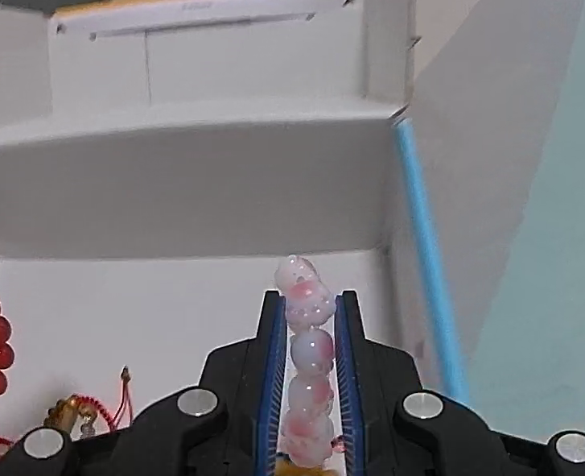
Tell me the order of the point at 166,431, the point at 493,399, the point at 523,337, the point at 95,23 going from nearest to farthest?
the point at 166,431 → the point at 493,399 → the point at 523,337 → the point at 95,23

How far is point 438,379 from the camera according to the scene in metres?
0.183

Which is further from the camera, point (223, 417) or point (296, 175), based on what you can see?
point (296, 175)

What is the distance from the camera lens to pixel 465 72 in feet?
1.625

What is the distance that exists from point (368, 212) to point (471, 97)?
0.230 metres

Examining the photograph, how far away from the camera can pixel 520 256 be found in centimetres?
33.3

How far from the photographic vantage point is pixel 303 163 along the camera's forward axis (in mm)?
287

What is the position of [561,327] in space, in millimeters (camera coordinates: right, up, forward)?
(177, -63, 292)

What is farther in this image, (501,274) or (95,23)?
(95,23)

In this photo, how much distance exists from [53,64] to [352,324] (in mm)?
502

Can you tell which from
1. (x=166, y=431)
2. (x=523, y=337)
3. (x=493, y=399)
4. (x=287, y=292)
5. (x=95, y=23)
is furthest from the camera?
(x=95, y=23)

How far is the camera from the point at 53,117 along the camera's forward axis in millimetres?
489

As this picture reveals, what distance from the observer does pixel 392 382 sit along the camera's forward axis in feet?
0.285

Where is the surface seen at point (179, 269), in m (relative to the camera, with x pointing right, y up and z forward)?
(-0.082, -0.024, 0.355)

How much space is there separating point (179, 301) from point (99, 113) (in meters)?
0.262

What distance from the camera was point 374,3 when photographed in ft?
1.242

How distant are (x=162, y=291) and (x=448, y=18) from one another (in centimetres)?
49.9

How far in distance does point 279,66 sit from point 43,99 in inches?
10.05

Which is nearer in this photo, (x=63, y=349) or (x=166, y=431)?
(x=166, y=431)

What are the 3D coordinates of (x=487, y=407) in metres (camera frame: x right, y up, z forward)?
(0.114, -0.103, 0.268)

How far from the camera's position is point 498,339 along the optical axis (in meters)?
0.295

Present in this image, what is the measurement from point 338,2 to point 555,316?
34.9cm

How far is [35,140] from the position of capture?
0.277 m
